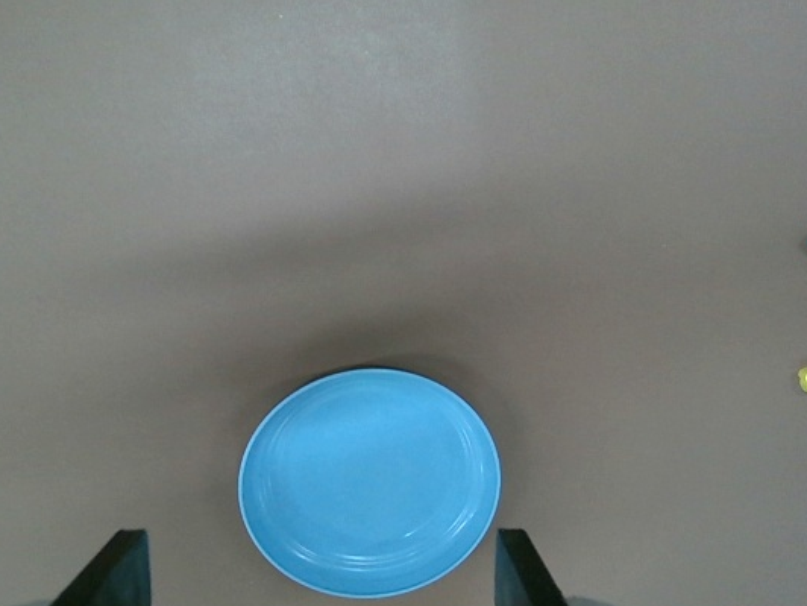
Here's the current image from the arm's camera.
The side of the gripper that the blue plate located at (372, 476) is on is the right.
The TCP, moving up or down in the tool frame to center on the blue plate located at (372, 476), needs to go 8.6 cm down.
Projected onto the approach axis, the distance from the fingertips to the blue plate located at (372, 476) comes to 29.1 cm.
